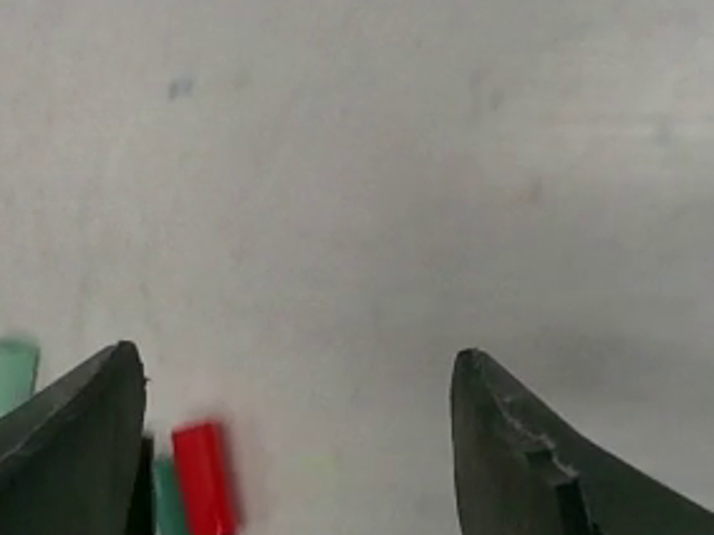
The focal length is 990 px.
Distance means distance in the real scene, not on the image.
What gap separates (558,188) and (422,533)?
90 mm

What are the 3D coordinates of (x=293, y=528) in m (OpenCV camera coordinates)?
(-0.016, 0.067, 0.255)

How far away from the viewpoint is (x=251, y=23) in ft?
0.815

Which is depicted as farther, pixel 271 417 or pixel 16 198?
pixel 16 198

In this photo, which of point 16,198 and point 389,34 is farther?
point 16,198

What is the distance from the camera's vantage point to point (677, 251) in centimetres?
21.6

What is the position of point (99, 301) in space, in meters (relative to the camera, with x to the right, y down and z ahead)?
(-0.071, 0.009, 0.271)

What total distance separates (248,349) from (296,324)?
16mm

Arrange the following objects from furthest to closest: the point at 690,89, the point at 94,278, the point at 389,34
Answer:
the point at 94,278 > the point at 389,34 > the point at 690,89

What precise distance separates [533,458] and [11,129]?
0.218 metres

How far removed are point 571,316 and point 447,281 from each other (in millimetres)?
30

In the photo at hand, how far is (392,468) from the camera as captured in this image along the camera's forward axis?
0.800ft

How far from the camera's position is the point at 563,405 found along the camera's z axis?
8.97 inches

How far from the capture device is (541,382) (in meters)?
0.229

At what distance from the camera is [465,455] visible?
14.3 cm

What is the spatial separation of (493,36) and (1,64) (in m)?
0.141

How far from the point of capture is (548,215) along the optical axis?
0.226 metres

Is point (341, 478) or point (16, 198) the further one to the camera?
point (16, 198)

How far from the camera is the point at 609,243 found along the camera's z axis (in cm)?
22.1

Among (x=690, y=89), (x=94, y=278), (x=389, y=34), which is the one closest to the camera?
(x=690, y=89)

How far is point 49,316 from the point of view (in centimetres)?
27.7

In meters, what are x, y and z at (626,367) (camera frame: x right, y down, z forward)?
(0.060, 0.022, 0.222)

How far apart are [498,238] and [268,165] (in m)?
0.061
